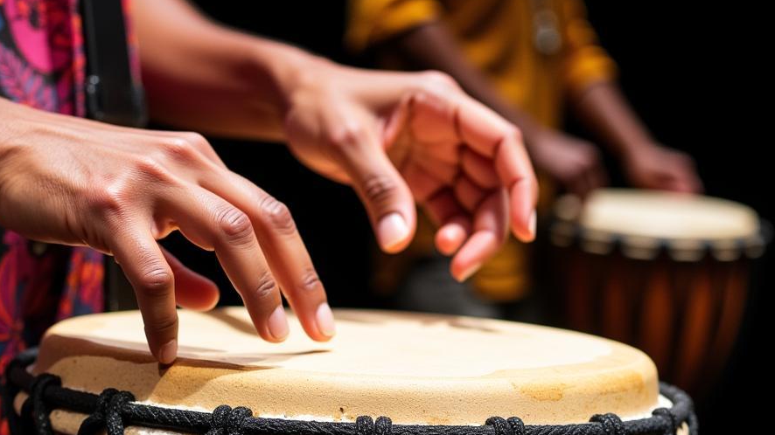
which is deeper the point at (440,155) or the point at (317,309)
A) the point at (440,155)
B) the point at (317,309)

A

What's the depth to the drum head at (359,370)?
A) 1262 mm
B) 1814 mm
C) 878 mm

C

Quick one: depth of the point at (88,222)?
A) 868 mm
B) 1397 mm

A

Report the depth value at the point at (31,397).
A) 580 mm
B) 933 mm

B

In three-dimensional space, how far apart are the drum head at (359,370) and the point at (88,222)?
A) 309 mm
B) 154 mm
C) 1256 mm
D) 624 mm

B

I'm wondering how far the point at (440,155) is from the point at (31,397).
A) 503 mm
B) 230 mm
C) 340 mm

C

